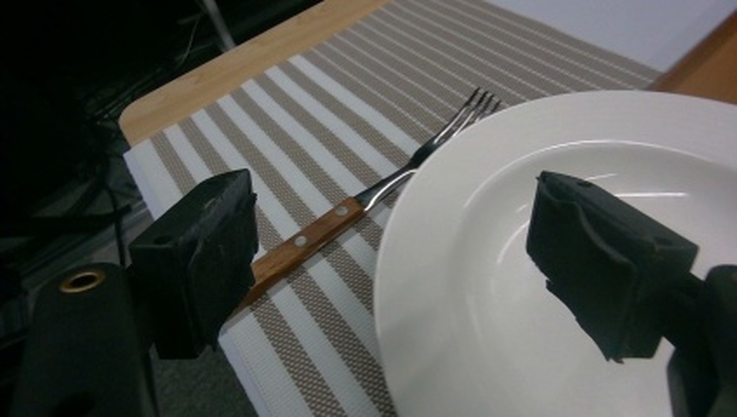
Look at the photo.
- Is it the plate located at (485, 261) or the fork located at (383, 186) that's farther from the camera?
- the fork
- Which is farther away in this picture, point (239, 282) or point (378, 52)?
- point (378, 52)
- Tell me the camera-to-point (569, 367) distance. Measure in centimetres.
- ~14.8 centimetres
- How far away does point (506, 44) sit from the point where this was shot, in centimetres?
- ~28.3 centimetres
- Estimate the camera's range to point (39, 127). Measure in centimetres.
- ~111.5 centimetres
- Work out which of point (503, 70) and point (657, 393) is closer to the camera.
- point (657, 393)
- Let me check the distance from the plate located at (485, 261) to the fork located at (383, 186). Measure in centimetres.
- ~7.3 centimetres
